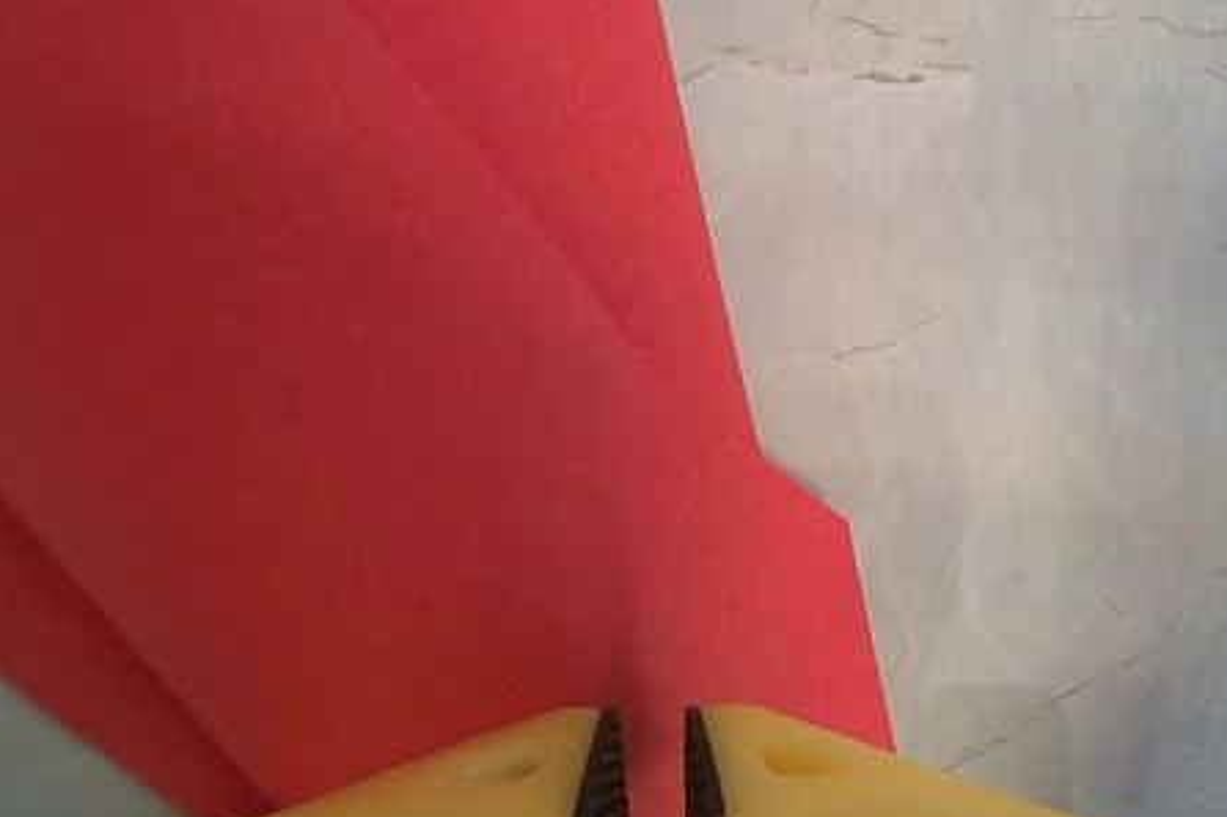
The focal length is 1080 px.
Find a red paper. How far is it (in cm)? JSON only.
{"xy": [248, 334], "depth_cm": 6.7}
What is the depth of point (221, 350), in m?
0.066
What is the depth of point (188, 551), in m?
0.067
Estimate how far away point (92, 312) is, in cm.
6.1
